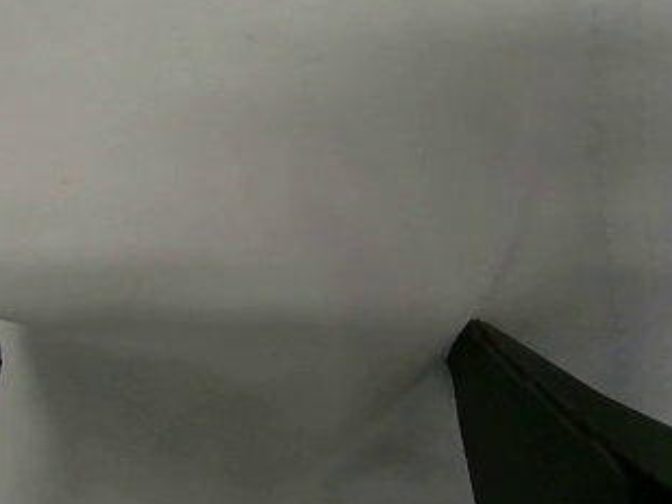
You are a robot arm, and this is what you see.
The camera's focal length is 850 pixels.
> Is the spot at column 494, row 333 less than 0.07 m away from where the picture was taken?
no
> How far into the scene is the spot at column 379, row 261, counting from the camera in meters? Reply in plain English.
0.150 m from the camera.
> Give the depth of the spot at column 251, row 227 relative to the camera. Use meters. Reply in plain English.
It's roughly 0.149 m from the lens.
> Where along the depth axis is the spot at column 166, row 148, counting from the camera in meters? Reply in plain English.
Approximately 0.146 m.
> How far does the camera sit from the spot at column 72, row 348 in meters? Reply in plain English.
0.158 m or so.
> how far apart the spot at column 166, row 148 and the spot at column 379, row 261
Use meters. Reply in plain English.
I get 0.042 m.
